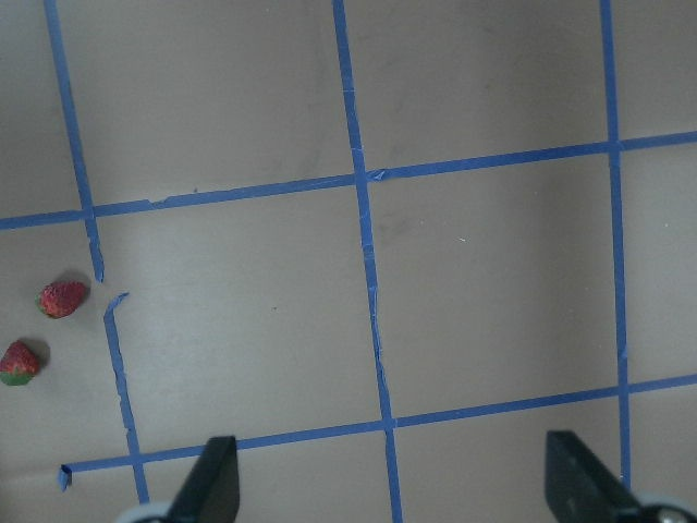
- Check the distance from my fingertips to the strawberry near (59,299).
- 38 cm
